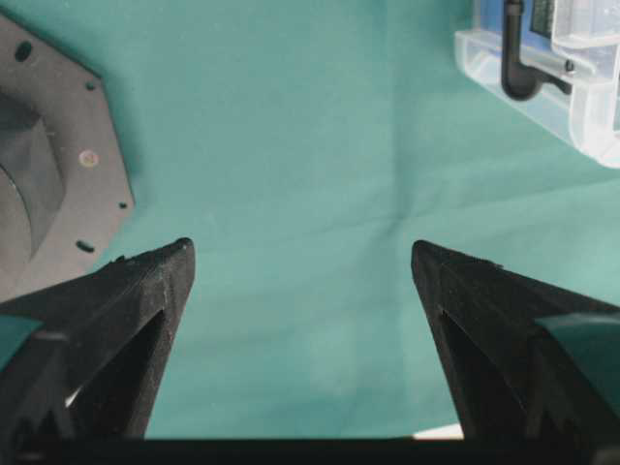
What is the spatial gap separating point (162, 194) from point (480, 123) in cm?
23.2

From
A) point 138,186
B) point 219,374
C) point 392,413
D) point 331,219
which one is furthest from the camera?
point 392,413

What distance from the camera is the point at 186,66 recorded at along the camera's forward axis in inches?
15.24

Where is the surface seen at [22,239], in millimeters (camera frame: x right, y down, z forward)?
(-161, 7, 358)

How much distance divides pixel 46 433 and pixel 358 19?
0.354 m

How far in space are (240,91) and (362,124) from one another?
88 millimetres

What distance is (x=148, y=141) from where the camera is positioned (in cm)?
40.4

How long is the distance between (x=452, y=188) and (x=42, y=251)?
296 millimetres

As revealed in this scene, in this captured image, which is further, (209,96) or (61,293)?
(209,96)

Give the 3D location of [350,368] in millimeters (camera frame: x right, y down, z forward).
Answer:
(43, 120, 525)

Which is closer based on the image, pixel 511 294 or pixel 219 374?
pixel 511 294

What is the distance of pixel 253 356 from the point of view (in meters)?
0.501

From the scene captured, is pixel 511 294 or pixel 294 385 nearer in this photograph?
pixel 511 294

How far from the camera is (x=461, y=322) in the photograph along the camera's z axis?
0.129m

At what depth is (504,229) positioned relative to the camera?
488 mm

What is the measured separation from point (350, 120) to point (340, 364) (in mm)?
213

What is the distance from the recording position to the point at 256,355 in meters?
0.501

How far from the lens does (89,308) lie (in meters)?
0.107

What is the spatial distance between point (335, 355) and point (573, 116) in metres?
0.299

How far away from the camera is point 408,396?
0.551 meters

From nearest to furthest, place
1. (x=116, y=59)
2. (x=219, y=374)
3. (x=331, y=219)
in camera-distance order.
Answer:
(x=116, y=59) → (x=331, y=219) → (x=219, y=374)

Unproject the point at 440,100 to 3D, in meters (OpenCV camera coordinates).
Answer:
(0.098, -0.089, 0.429)

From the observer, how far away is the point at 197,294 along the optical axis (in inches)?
18.31
